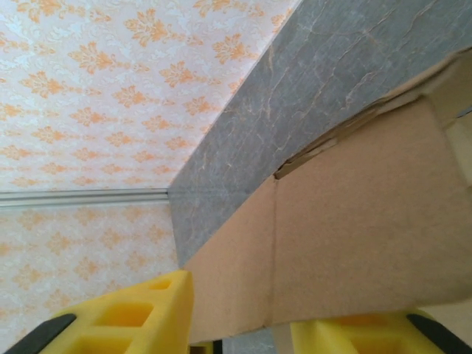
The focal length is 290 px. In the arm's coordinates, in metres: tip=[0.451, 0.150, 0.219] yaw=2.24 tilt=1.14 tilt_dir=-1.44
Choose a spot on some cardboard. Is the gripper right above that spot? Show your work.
Cardboard: pixel (358, 228)
Spot straight below the gripper: (247, 281)
Gap right in the picture ≈ 0.038 m
Gap up in the picture ≈ 0.022 m
Picture right, in the arm's axes = (cos(yaw), sin(yaw)) = (cos(2.24), sin(2.24)) = (-0.620, 0.784)
Picture up, in the arm's axes = (-sin(yaw), cos(yaw)) = (-0.784, -0.620)
Move = gap right * picture right + gap up * picture up = 0.038 * (-0.620, 0.784) + 0.022 * (-0.784, -0.620) = (-0.041, 0.016) m
Target = tip + move = (0.451, 0.150) + (-0.041, 0.016) = (0.410, 0.166) m
Distance to move = sqrt((-0.041)^2 + 0.016^2) = 0.044 m
Lined up (within 0.02 m)? 0.044 >= 0.02, so no
